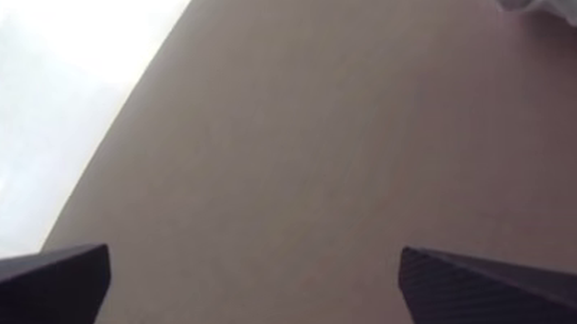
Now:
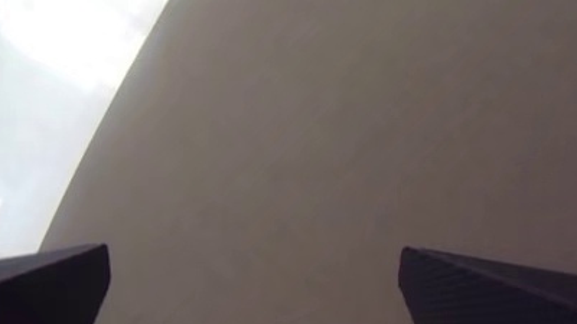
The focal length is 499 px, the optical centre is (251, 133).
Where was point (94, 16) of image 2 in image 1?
[113, 4]
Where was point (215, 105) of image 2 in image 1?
[235, 104]
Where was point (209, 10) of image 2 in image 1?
[234, 7]
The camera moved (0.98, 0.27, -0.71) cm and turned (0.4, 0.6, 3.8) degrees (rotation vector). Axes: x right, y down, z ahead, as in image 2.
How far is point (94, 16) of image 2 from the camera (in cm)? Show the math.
Same point in image 1: (113, 4)
Lens distortion: too large to triangulate
Estimated depth ≈ 51.7 cm
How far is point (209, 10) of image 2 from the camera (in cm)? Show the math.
Same point in image 1: (234, 7)
Lens distortion: small
With the camera's turn undone = (234, 7) rotated by (-0.4, -0.6, -3.8) degrees = (221, 12)
Disparity in x = 221 - 209 = 12 px
Pixels from centre = 221 - 251 = -30 px
Depth = (focal length · move right - pixels from centre · move ahead) / disparity = (499 · 0.98 - (-30) · (-0.71)) / 12 = (489.02 - 21.3) / 12 = 467.72 / 12 = 39.0 cm
